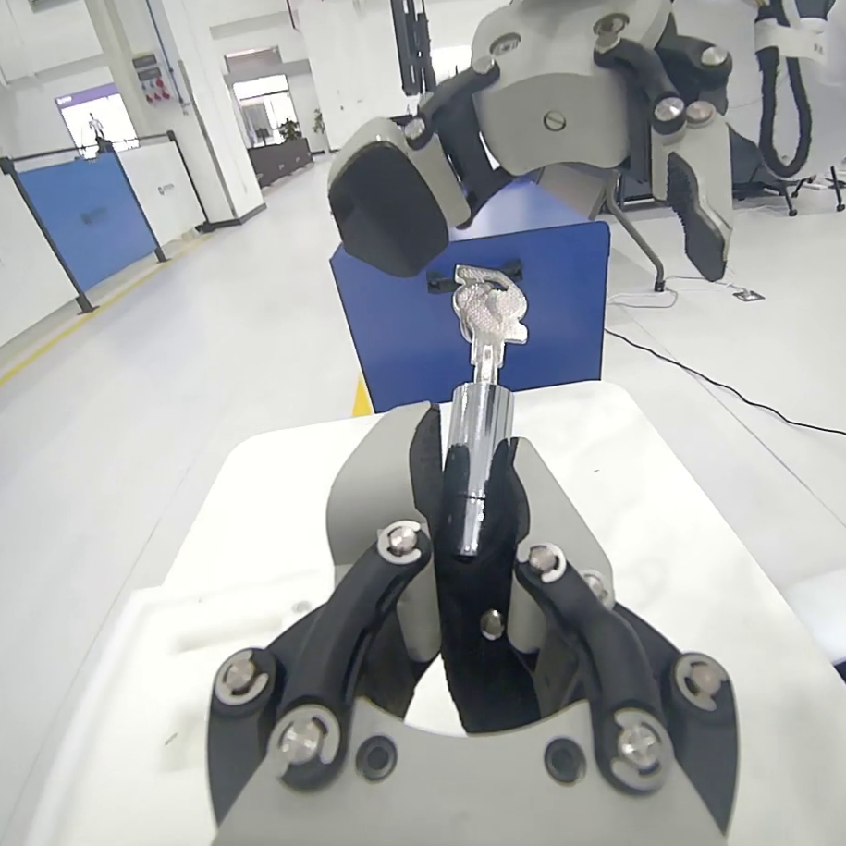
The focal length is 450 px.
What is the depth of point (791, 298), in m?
2.257
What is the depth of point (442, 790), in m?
0.056
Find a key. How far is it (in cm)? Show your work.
Position in the image: (489, 306)
Edge pixels: (460, 324), (520, 322)
Apparent span = √((520 − 460)² + (324 − 322)²) = 60 px
Physical span ≈ 2.0 cm
Distance from the camera = focal length × physical span / apparent span = 450 × 2.0 / 60 = 15.0 cm
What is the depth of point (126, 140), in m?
4.179
